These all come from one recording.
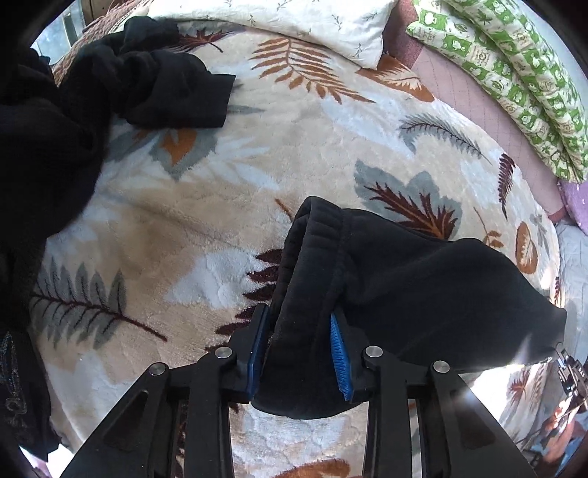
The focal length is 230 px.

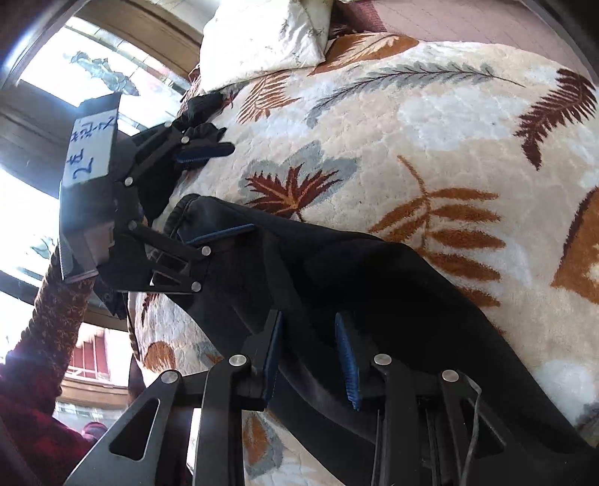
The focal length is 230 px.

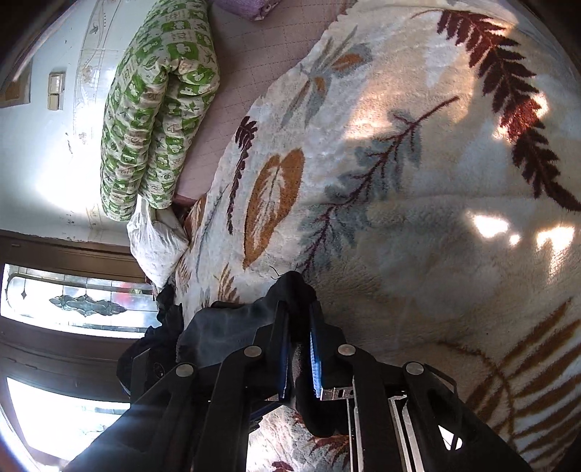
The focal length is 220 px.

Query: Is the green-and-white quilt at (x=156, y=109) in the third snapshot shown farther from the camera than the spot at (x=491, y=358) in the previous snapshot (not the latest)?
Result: yes
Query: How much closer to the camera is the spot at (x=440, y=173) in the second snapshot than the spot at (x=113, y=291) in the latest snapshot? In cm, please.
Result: 90.7
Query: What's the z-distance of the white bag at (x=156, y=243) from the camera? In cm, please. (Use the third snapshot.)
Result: 60.3
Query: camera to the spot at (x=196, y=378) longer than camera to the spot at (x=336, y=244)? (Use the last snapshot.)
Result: no
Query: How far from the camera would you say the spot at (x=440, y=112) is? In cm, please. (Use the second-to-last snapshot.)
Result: 14.6
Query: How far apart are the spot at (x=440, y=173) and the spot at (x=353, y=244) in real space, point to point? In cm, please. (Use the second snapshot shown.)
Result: 8.4
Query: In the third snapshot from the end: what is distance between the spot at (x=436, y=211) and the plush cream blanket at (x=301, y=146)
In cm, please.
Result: 15.7
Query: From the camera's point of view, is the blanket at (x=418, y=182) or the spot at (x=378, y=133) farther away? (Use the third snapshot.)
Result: spot at (x=378, y=133)
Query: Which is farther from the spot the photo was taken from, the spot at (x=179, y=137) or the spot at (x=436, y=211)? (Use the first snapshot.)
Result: spot at (x=436, y=211)
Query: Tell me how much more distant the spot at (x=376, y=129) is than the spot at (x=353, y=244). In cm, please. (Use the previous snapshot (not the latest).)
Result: 3.1
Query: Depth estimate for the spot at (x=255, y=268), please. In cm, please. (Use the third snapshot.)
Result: 28.6
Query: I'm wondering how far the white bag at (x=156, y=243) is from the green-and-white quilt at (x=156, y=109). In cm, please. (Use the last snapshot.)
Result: 46.3
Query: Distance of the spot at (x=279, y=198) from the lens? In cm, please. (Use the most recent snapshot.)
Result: 26.1
